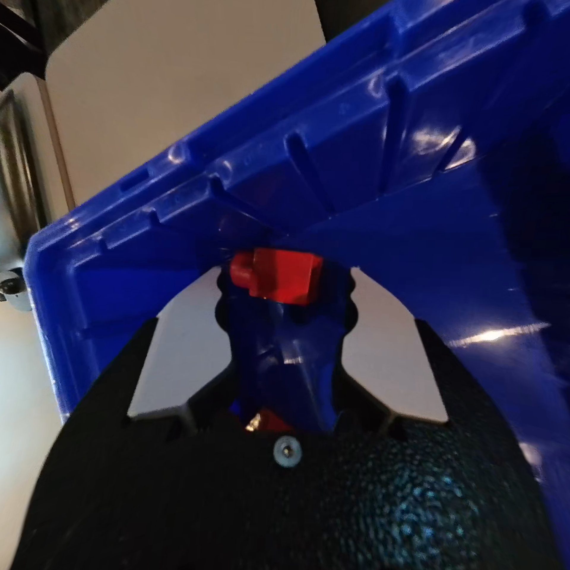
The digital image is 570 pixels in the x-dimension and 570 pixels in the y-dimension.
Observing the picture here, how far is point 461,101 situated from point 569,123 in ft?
0.283

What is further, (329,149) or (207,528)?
(329,149)

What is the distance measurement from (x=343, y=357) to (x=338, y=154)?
0.235 feet

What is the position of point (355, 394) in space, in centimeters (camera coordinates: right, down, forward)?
(2.0, 3.2, 6.9)

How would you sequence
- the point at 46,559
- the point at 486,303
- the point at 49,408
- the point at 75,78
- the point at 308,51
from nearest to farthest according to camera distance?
the point at 46,559
the point at 486,303
the point at 308,51
the point at 75,78
the point at 49,408

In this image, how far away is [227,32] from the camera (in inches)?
7.18

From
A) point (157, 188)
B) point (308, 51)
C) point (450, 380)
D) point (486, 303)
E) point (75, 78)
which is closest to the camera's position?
point (450, 380)

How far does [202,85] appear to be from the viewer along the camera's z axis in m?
0.192

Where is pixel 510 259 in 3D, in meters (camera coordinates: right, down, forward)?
(0.127, -0.015, 0.134)

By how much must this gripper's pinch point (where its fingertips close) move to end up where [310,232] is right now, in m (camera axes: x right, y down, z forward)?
(0.018, -0.028, 0.025)

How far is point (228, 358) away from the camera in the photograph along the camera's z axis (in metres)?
0.074

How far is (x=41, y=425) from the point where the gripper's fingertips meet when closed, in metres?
0.355

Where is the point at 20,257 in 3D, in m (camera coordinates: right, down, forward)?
(-0.272, -0.028, 0.246)

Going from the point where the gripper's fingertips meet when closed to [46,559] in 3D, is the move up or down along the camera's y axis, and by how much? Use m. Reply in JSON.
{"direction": "down", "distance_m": 0.054}

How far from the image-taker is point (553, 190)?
0.127 m

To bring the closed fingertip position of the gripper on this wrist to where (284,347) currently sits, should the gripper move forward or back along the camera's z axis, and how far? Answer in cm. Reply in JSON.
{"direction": "forward", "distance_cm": 3.6}

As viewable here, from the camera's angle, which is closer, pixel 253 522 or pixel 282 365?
pixel 253 522

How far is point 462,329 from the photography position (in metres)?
0.143

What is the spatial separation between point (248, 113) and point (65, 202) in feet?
0.897

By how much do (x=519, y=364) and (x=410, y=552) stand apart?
0.149 m

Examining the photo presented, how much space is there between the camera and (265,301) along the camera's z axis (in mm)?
183

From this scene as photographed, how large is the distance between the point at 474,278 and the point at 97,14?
0.387 metres

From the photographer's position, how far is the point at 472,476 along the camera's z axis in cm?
5.0

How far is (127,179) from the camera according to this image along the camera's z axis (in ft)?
0.292

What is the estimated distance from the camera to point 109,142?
0.225 meters

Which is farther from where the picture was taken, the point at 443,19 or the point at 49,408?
the point at 49,408

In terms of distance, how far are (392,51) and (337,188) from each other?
0.058 metres
